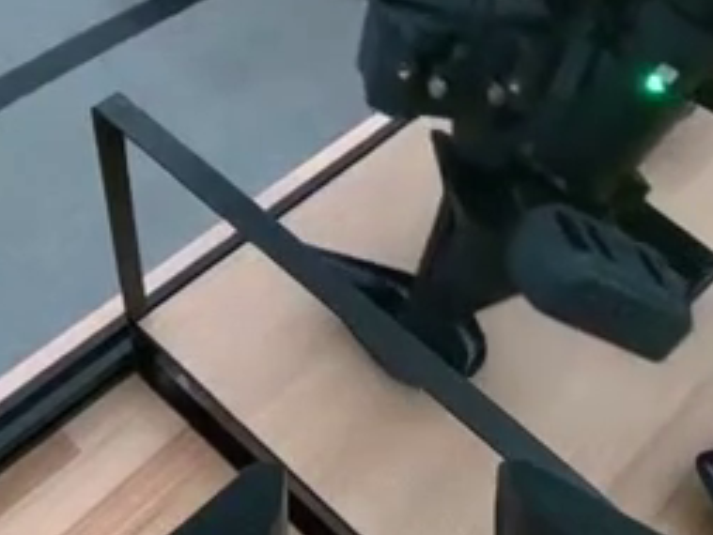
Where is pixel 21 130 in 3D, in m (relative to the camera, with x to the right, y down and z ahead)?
(-0.599, -0.242, 1.627)

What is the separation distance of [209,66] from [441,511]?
5.012ft

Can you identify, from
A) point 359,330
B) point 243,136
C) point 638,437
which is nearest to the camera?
point 359,330

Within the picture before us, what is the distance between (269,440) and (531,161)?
0.155m

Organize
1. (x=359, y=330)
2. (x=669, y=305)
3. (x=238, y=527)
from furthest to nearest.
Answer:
(x=669, y=305) > (x=359, y=330) > (x=238, y=527)

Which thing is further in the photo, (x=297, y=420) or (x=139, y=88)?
(x=139, y=88)

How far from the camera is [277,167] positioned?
1.638 m

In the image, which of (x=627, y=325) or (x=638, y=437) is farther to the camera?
(x=638, y=437)

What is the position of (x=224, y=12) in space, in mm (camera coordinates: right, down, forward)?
(-269, -510, 1880)

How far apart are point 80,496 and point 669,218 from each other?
0.311 m

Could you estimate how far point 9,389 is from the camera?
0.408 m

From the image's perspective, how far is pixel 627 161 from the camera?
12.50 inches

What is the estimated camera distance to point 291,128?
5.593 feet

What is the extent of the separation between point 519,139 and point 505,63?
3.0 cm

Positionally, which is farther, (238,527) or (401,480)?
(401,480)

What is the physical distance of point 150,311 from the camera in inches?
15.98

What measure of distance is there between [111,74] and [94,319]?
1.381 metres

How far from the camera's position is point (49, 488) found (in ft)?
1.301

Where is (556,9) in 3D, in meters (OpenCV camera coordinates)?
(0.064, -0.082, 0.306)

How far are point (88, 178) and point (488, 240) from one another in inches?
53.42

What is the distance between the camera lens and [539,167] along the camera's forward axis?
31.7 centimetres

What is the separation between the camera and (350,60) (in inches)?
72.30

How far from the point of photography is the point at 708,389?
46.8 cm
